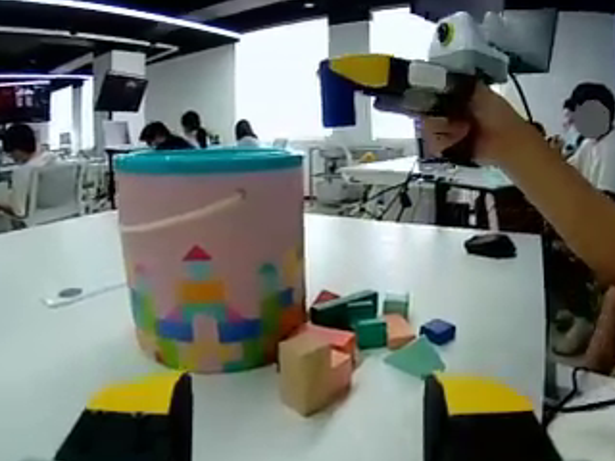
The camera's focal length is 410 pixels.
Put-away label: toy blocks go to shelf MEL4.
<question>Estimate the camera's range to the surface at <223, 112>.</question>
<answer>About 578.6 cm</answer>
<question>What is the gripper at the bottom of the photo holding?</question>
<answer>It isn't holding anything.</answer>
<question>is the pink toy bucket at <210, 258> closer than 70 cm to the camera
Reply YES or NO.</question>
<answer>YES</answer>
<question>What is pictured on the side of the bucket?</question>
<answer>A castle made of colorful blocks</answer>
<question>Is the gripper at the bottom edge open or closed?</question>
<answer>Open</answer>
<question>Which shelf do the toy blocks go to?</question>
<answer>Shelf MEL4</answer>
